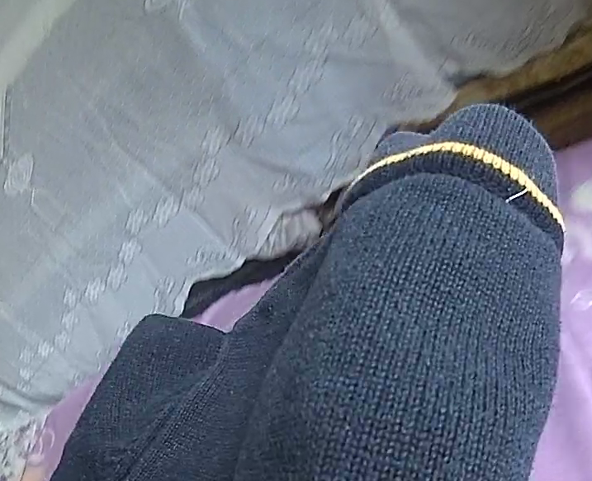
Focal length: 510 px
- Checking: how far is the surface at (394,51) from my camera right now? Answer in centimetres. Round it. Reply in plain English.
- From where the picture was taken, the surface at (394,51) is about 65 centimetres away.
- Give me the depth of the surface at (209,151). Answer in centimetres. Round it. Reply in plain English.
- Measured from the camera, the surface at (209,151) is 82 centimetres away.
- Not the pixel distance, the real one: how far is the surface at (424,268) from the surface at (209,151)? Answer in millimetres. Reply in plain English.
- Between the surface at (424,268) and the surface at (209,151), the distance is 743 millimetres.
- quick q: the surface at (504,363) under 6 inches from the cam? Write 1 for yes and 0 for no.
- 1
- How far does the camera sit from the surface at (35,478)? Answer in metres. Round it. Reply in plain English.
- The distance from the camera to the surface at (35,478) is 0.71 metres.
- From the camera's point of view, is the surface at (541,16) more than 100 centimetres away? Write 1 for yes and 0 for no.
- 0
